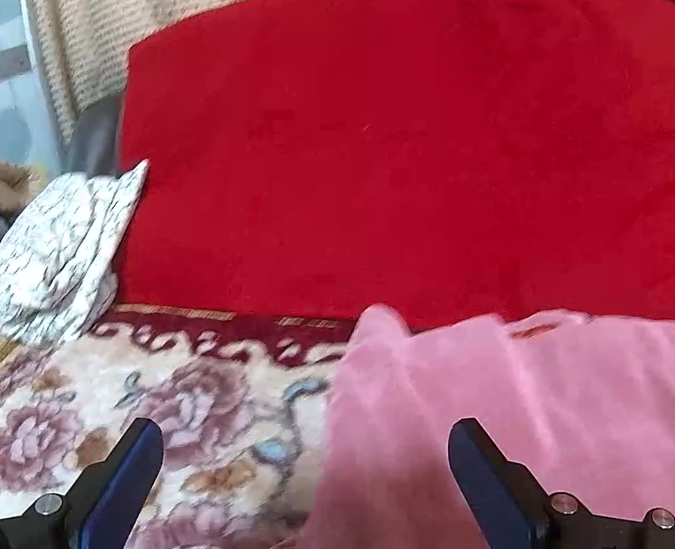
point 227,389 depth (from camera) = 348 mm.
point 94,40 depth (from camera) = 766 mm.
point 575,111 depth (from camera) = 388 mm.
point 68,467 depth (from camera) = 263 mm.
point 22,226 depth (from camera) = 507 mm.
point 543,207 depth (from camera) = 399 mm.
